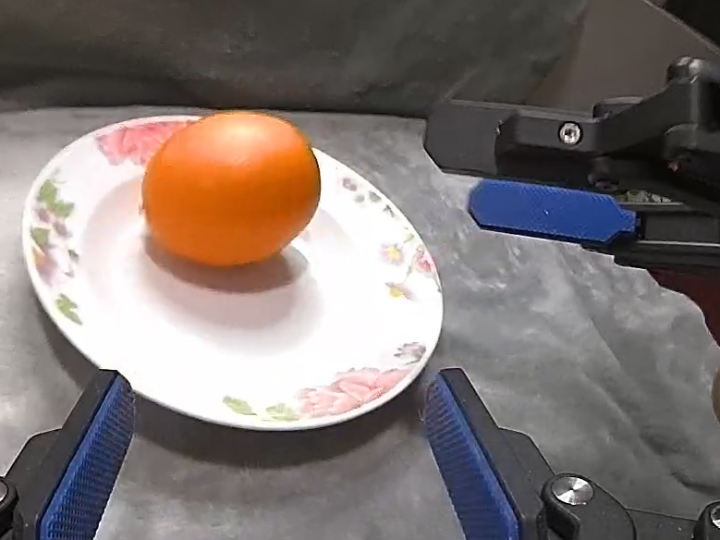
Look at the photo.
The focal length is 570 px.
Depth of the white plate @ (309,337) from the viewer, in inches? 9.2 in
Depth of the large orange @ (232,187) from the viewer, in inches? 8.7 in
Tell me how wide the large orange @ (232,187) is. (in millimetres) 74 mm
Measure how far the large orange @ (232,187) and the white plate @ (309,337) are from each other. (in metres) 0.070 m
